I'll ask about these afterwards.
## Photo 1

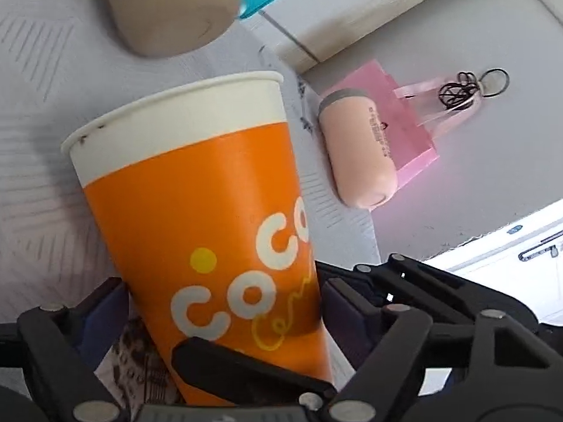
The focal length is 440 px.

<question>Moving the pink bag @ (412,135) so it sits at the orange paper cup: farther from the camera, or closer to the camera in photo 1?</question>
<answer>closer</answer>
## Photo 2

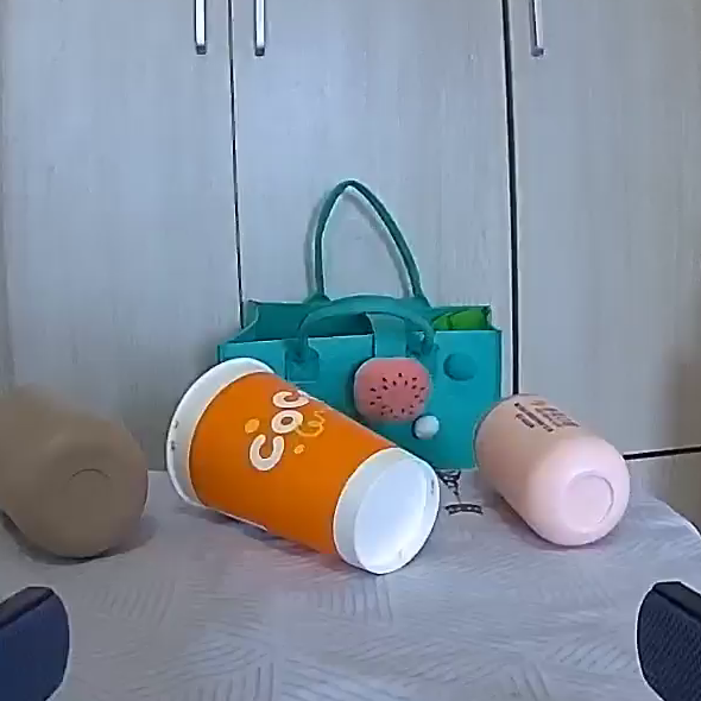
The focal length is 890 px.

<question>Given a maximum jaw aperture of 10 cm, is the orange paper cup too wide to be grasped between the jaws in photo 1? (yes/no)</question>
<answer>No</answer>
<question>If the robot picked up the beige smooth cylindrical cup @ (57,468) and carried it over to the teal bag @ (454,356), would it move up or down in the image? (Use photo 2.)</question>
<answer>up</answer>
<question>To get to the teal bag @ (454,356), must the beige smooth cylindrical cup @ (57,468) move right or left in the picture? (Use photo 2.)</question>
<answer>right</answer>
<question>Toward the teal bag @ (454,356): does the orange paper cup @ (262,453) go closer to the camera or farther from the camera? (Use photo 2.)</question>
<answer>farther</answer>
